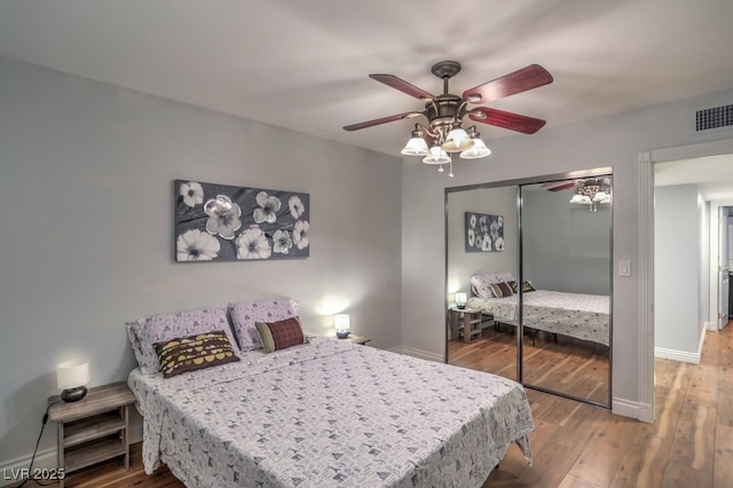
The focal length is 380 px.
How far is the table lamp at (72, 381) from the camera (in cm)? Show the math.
Endpoints: (72, 360), (72, 402)
Actual size: about 26.9 cm
Size in the image = 402 - 360 = 42 px
Distance = focal length * actual size / size in the image = 380 * 26.9 / 42 = 243.4 cm
